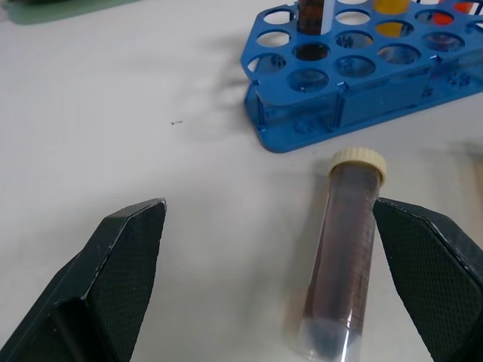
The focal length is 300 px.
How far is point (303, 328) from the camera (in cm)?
14.0
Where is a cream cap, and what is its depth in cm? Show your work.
Position in the image: (352, 154)
Edge pixels: (332, 158), (385, 169)
Span in pixels = √((385 - 332)² + (169 - 158)²) = 54 px
Real span ≈ 3.1 cm
Distance = focal length × real span / span in pixels = 300 × 3.1 / 54 = 17.2 cm
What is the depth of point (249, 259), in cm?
17.3
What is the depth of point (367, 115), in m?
0.22
